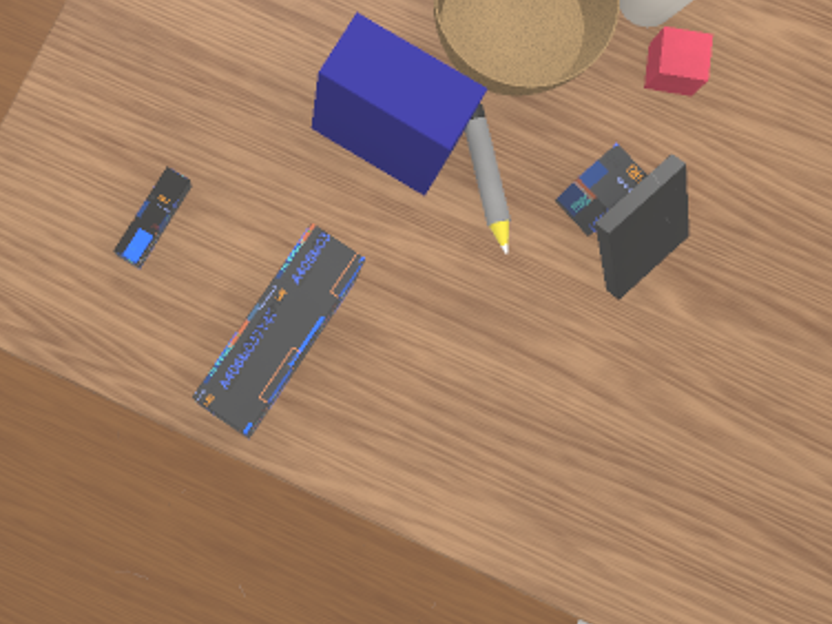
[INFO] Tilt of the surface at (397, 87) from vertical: 90 degrees
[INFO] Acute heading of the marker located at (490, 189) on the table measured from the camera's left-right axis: 77 degrees
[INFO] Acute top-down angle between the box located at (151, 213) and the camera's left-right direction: 60 degrees
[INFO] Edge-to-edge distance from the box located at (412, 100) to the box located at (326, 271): 8.5 cm
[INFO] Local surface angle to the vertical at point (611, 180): 90 degrees
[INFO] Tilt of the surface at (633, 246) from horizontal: 62 degrees
